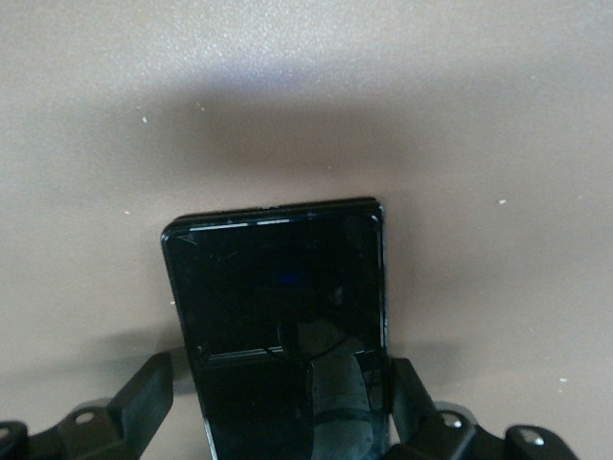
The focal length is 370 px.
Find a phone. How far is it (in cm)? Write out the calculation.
Pixel: (280, 287)
Opposite edges: (183, 335), (385, 328)
Span in pixels = √((385 − 183)² + (335 − 328)²) = 202 px
Actual span ≈ 7.1 cm
Distance = focal length × actual span ÷ span in pixels = 370 × 7.1 ÷ 202 = 13.0 cm
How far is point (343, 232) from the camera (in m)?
0.120
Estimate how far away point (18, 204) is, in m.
0.120
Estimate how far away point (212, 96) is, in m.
0.111
